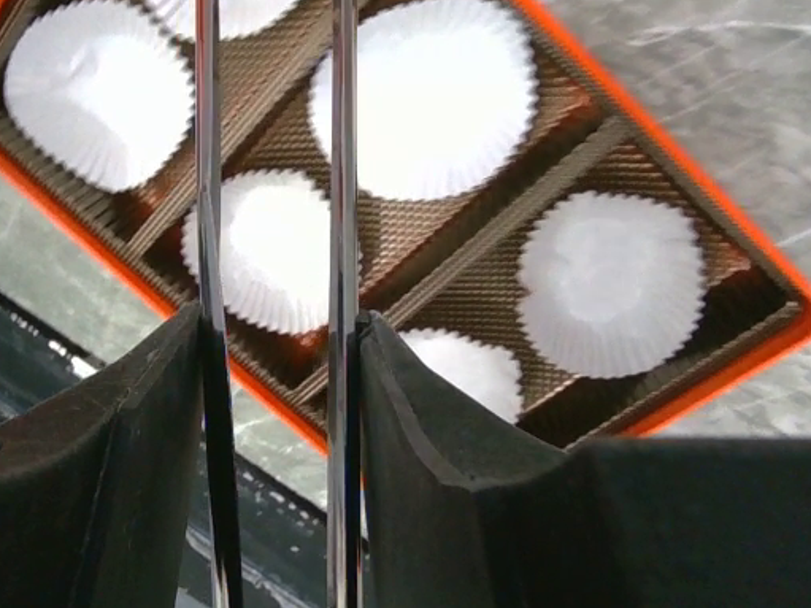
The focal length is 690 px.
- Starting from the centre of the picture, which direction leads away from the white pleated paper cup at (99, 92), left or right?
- Right
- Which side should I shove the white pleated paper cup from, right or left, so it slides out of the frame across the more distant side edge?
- Left
